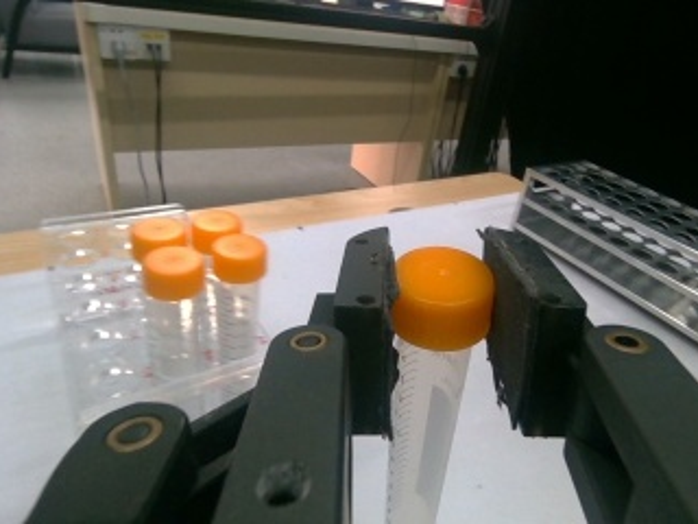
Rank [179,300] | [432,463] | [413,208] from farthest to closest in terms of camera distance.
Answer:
[413,208] → [179,300] → [432,463]

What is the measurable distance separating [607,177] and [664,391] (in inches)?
19.07

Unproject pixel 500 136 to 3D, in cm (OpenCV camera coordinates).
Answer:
(50.8, -41.9, 154.5)

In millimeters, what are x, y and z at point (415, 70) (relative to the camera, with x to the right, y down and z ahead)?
(244, -690, 1696)

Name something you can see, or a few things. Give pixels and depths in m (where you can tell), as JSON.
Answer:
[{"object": "clear plastic tube", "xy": [441, 298]}, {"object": "metal rack", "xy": [646, 245], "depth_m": 0.407}]

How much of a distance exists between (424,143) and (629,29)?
34.80 inches

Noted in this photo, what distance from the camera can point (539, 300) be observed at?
0.077 m

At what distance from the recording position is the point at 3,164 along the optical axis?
2.040 meters

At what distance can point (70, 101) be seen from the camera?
282.0cm

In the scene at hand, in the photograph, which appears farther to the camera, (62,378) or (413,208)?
(413,208)

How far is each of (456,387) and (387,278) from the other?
0.123ft

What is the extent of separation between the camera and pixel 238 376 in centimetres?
20.2

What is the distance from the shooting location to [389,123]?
1760mm

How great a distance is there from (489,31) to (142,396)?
4.958ft

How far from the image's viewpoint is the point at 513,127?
150.4 cm

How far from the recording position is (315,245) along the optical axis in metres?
0.431

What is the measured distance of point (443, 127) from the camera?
6.121 ft

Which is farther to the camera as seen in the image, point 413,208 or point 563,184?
point 413,208
